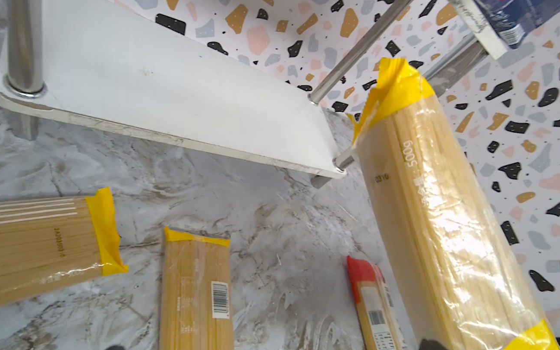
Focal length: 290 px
sensor-to-spot at pixel (x=162, y=278) distance: 32 centimetres
sensor-to-spot at pixel (x=189, y=253) distance: 33 centimetres
sensor-to-spot at pixel (x=94, y=105) distance: 31 centimetres
